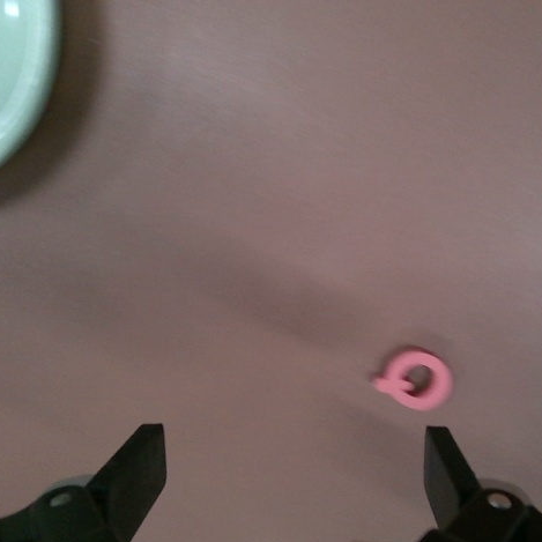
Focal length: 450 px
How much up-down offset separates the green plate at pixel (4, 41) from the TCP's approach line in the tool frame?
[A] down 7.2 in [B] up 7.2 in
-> [B]
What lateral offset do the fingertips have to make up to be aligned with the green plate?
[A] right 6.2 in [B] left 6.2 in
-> [B]
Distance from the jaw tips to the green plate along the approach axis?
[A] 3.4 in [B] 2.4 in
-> [A]
